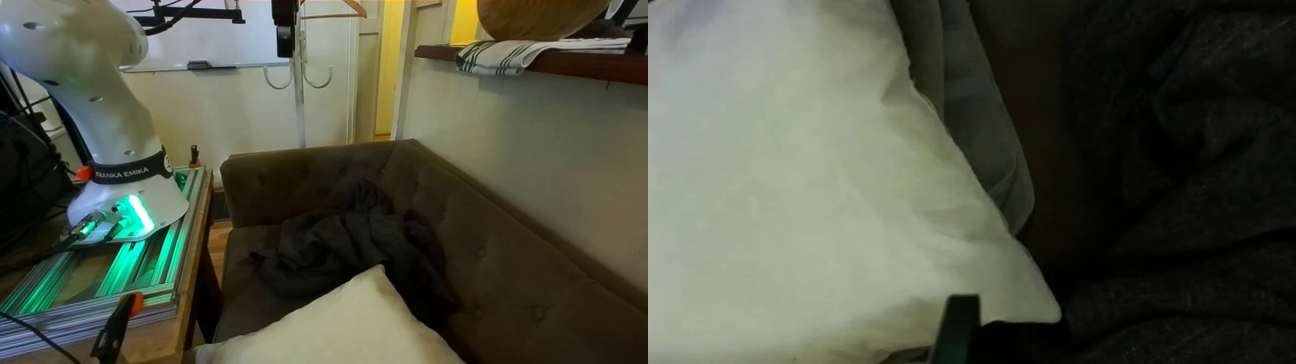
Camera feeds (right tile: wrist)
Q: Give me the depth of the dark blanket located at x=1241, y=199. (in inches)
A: 26.4 inches
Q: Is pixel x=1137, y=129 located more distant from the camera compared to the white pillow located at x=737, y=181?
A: Yes
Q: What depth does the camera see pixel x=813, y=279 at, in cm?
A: 58.0 centimetres
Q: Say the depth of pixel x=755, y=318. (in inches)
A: 23.2 inches
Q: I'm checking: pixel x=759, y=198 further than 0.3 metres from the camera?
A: Yes
